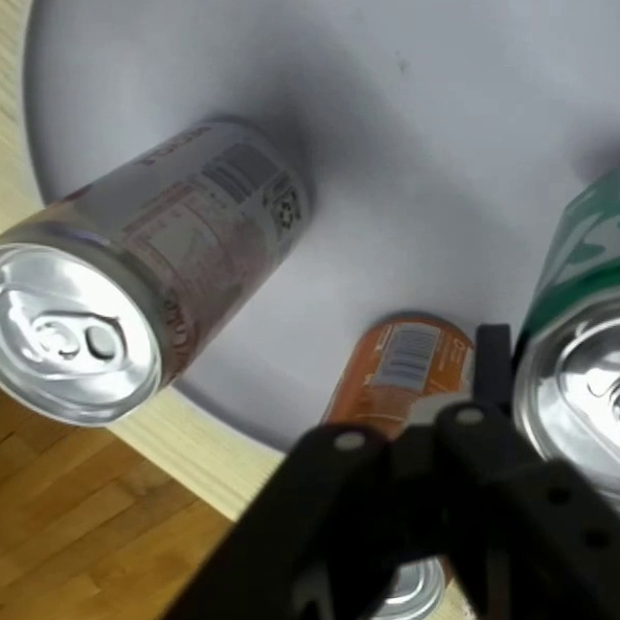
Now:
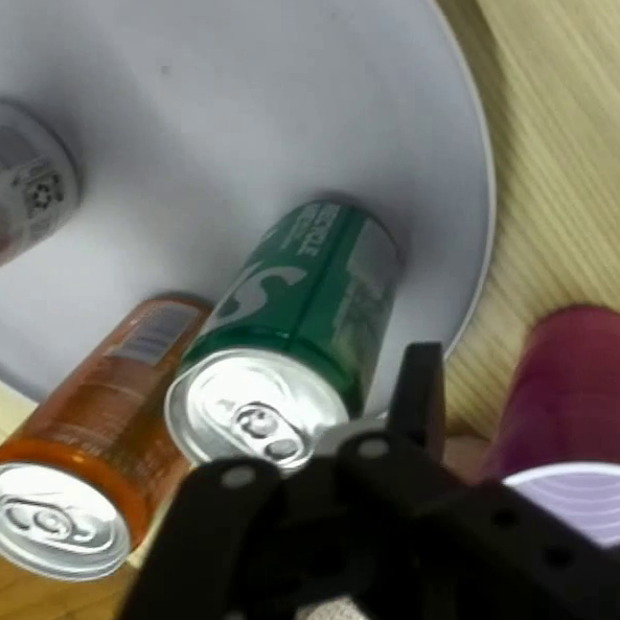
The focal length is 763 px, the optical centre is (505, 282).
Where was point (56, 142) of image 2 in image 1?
[287, 158]
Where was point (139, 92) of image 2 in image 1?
[374, 93]
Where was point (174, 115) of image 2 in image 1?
[411, 114]
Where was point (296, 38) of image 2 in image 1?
[552, 10]
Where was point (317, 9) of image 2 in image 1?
out of view
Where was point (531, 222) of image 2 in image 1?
out of view
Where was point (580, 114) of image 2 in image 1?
out of view
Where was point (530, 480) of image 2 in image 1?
out of view
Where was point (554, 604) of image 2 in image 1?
on the gripper
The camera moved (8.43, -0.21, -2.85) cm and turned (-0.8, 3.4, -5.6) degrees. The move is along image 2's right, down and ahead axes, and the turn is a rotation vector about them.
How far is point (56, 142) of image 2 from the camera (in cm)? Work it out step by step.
Same point in image 1: (287, 158)
Lens distortion: small
Corrected for the turn = (287, 158) rotated by (0.8, -3.4, 5.6) degrees = (251, 121)
Shift in x = 251 - 56 = 195 px
Pixels from centre = 251 - 505 = -254 px
Depth = (focal length * move right - pixels from centre * move ahead) / shift = (763 * 8.43 - (-254) * (-2.85)) / 195 = (6432.09 - 723.9) / 195 = 5708.19 / 195 = 29.3 cm
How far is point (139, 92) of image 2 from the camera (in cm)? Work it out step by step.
Same point in image 1: (374, 93)
Lens distortion: small
Corrected for the turn = (374, 93) rotated by (0.8, -3.4, 5.6) degrees = (346, 65)
Shift in x = 346 - 139 = 207 px
Pixels from centre = 346 - 505 = -159 px
Depth = (focal length * move right - pixels from centre * move ahead) / shift = (763 * 8.43 - (-159) * (-2.85)) / 207 = (6432.09 - 453.15) / 207 = 5978.94 / 207 = 28.9 cm
